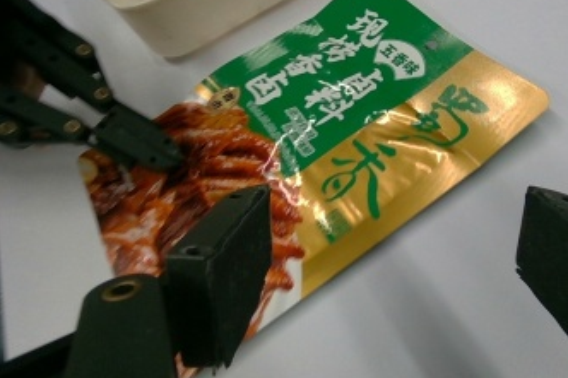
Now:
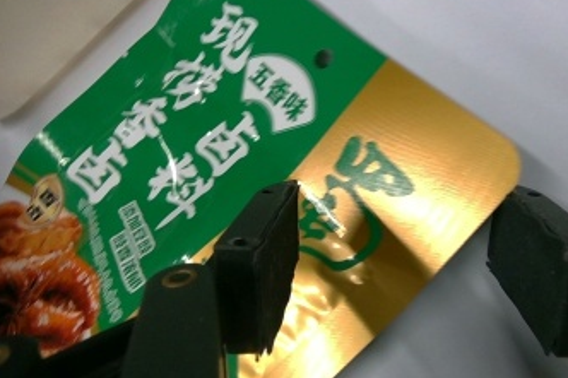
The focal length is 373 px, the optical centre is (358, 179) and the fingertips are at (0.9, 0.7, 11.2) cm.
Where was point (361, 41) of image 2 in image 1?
[457, 39]
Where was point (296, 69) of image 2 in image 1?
[413, 49]
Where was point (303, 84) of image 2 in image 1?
[417, 57]
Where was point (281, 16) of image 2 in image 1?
[404, 20]
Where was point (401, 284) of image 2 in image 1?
[479, 153]
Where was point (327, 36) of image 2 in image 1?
[435, 34]
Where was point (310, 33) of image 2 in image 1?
[423, 31]
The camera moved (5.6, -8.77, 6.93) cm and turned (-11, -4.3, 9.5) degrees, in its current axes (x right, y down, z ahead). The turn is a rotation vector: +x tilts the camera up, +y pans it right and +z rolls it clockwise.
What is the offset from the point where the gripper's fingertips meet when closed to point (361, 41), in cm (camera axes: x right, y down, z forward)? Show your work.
In image 1: (457, 39)
Lens distortion: small
Corrected for the turn = (457, 39) rotated by (11, 4.3, -9.5) degrees = (465, -74)
Disparity in y = -74 - 41 = -115 px
Pixels from centre = -74 - 179 = -253 px
Depth = (focal length * move down - pixels from centre * move ahead) / disparity = (373 * (-8.77) - (-253) * 6.93) / (-115) = (-3271.21 - (-1753.29)) / (-115) = -1517.92 / (-115) = 13.2 cm
Right of the camera = (x - centre x) * depth / focal length = (361 - 358) * 13.2 / 373 = 0.1 cm
Down from the camera = (y - centre y) * depth / focal length = (41 - 179) * 13.2 / 373 = -4.9 cm
Offset = (right, down, depth) - fingertips = (0.1, -4.9, 13.2) - (0.9, 0.7, 11.2) = (-0.8, -5.6, 2.0) cm
Between the fingers? no
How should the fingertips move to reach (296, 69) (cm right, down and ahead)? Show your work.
In image 1: (413, 49)
Lens distortion: small
Corrected for the turn = (413, 49) rotated by (11, 4.3, -9.5) degrees = (417, -51)
Disparity in x = 417 - 296 = 121 px
Pixels from centre = 417 - 358 = 59 px
Depth = (focal length * move right - pixels from centre * move ahead) / disparity = (373 * 5.6 - 59 * 6.93) / 121 = (2088.8 - 408.87) / 121 = 1679.93 / 121 = 13.9 cm
Right of the camera = (x - centre x) * depth / focal length = (296 - 358) * 13.9 / 373 = -2.3 cm
Down from the camera = (y - centre y) * depth / focal length = (69 - 179) * 13.9 / 373 = -4.1 cm
Offset = (right, down, depth) - fingertips = (-2.3, -4.1, 13.9) - (0.9, 0.7, 11.2) = (-3.2, -4.8, 2.7) cm
Between the fingers? no
